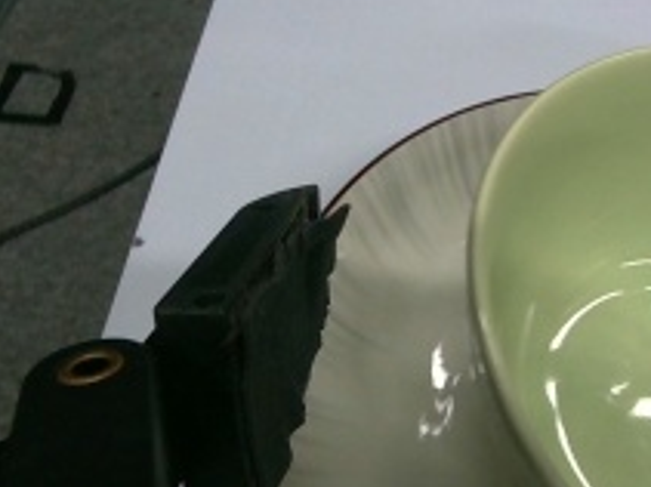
> The spot at <72, 282> or the spot at <529, 334>: which one is nearer the camera?
1) the spot at <529, 334>
2) the spot at <72, 282>
1
> Of the spot at <217, 405> and the spot at <146, 294>, which sits deeper in the scene?
1) the spot at <146, 294>
2) the spot at <217, 405>
1
> How far away from the viewer does the white plate @ <399, 356> sit?
1) 13 inches
2) 6 inches
3) 3 inches
2
> Is it the spot at <78, 63> or the green bowl @ <634, 285> that's closer to the camera?
1) the spot at <78, 63>
2) the green bowl @ <634, 285>
2
> Estimate the camera's range to the spot at <47, 57>.
1) 43 inches
2) 23 inches
1
> what depth is the spot at <109, 35> at
1) 29 inches
2) 67 inches
3) 44 inches
4) 101 inches
3
> Distance between the spot at <47, 57> and the green bowl @ <634, 285> please
1) 20 inches
2) 30 inches
3) 43 inches
3
> distance from the spot at <78, 63> to the white plate @ <399, 356>?
1) 20 inches
2) 41 inches
2
